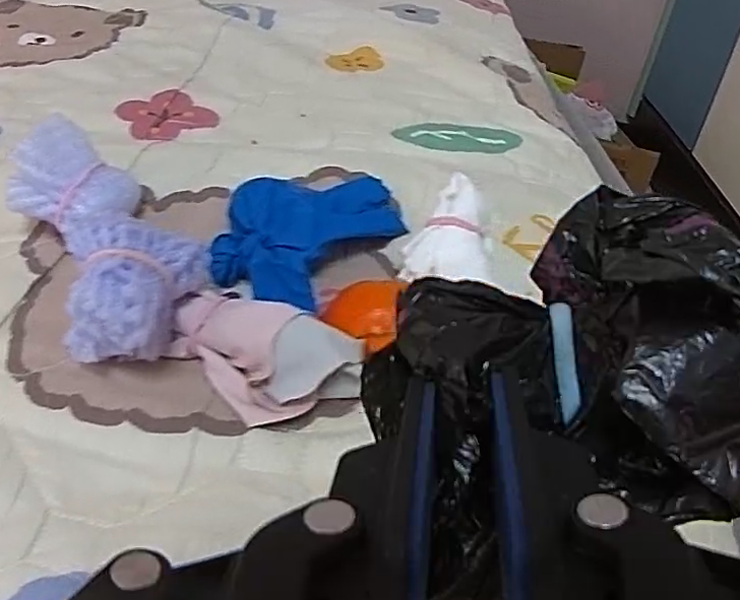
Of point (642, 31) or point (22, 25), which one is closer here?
point (22, 25)

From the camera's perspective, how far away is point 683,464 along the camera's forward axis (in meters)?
0.103

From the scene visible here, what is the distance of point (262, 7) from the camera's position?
675 mm

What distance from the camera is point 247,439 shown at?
0.846 ft

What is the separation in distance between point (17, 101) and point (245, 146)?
8.85 inches

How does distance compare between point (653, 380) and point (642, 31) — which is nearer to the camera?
point (653, 380)

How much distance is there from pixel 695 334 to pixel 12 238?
35.8 cm

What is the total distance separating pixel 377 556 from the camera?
0.075 meters

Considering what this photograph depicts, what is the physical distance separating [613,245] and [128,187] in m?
0.290

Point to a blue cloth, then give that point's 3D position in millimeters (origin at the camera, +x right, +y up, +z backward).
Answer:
(294, 241), at (-39, 30, -320)

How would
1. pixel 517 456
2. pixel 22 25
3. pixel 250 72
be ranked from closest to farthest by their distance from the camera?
1. pixel 517 456
2. pixel 250 72
3. pixel 22 25

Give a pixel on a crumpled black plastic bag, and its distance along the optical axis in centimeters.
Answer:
[650,334], 11.6 centimeters

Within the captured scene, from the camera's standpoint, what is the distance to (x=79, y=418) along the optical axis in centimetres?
25.1

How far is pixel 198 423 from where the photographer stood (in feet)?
0.853

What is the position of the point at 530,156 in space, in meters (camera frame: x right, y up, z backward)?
(0.126, 0.113, -0.473)

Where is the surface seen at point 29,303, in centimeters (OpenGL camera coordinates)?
(-18.1, -0.5, -29.6)

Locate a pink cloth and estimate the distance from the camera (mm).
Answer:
(252, 354), 268 mm

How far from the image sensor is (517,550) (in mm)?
74

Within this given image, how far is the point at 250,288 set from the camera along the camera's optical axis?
0.315 metres

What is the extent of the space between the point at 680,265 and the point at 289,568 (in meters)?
0.101
